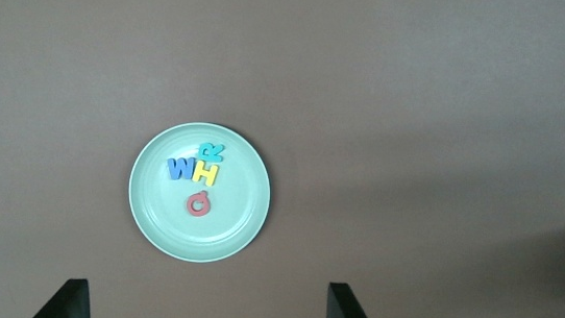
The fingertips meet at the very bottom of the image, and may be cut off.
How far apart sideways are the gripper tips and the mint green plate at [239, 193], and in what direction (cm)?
For the mint green plate at [239, 193]: 1.6 centimeters to the right.
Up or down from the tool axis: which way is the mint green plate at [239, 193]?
To aim directly at the mint green plate at [239, 193], the end effector must shift, in its own frame, down.
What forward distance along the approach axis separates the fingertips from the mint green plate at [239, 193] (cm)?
Roughly 42.6 centimeters.
